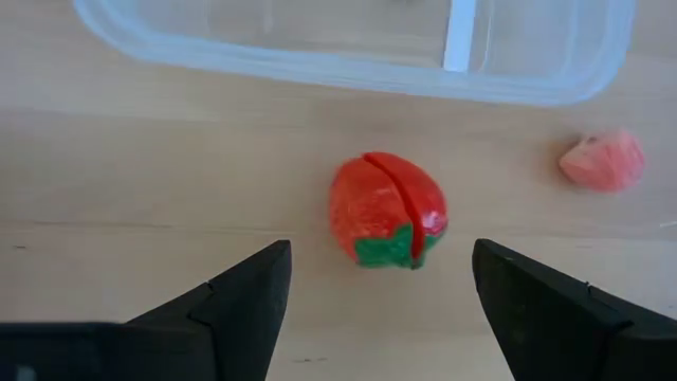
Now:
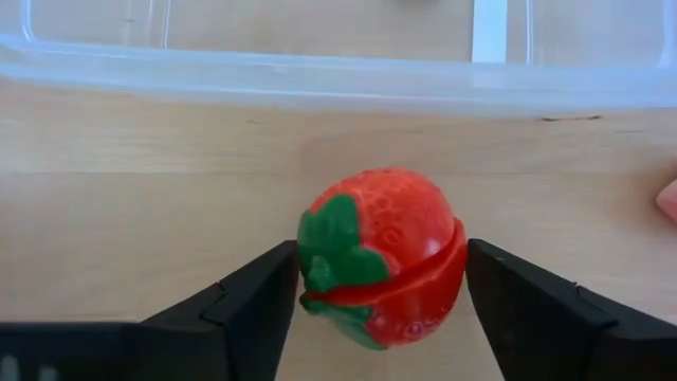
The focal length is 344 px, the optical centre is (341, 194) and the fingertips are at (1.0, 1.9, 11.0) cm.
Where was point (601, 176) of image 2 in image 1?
[524, 143]
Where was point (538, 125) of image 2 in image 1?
[486, 106]
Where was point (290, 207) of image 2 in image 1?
[299, 155]
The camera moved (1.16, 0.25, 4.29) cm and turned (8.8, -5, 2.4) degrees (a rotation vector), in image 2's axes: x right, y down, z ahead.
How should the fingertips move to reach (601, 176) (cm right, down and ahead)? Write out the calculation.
Same point in image 1: (524, 143)
Lens distortion: small
With the camera's turn undone = (524, 143) rotated by (-8.8, 5, -2.4) degrees = (560, 186)
Shift in x = 560 - 601 = -41 px
Pixels from centre = 560 - 341 = 219 px
Depth = (focal length * move right - pixels from centre * move ahead) / shift = (344 * 1.16 - 219 * 4.29) / (-41) = (399.04 - 939.51) / (-41) = -540.47 / (-41) = 13.2 cm
Right of the camera = (x - centre x) * depth / focal length = (601 - 341) * 13.2 / 344 = 10.0 cm
Down from the camera = (y - centre y) * depth / focal length = (176 - 194) * 13.2 / 344 = -0.7 cm
From the fingertips = (right, down, depth) - fingertips = (10.0, -0.7, 13.2) - (1.0, 1.9, 11.0) = (9.0, -2.6, 2.2) cm
Between the fingers? no
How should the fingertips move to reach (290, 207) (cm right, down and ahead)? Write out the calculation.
Same point in image 1: (299, 155)
Lens distortion: small
With the camera's turn undone = (299, 155) rotated by (-8.8, 5, -2.4) degrees = (329, 209)
Shift in x = 329 - 290 = 39 px
Pixels from centre = 329 - 341 = -12 px
Depth = (focal length * move right - pixels from centre * move ahead) / shift = (344 * 1.16 - (-12) * 4.29) / 39 = (399.04 - (-51.48)) / 39 = 450.52 / 39 = 11.6 cm
Right of the camera = (x - centre x) * depth / focal length = (290 - 341) * 11.6 / 344 = -1.7 cm
Down from the camera = (y - centre y) * depth / focal length = (207 - 194) * 11.6 / 344 = 0.4 cm
From the fingertips = (right, down, depth) - fingertips = (-1.7, 0.4, 11.6) - (1.0, 1.9, 11.0) = (-2.7, -1.5, 0.6) cm
Between the fingers? maybe
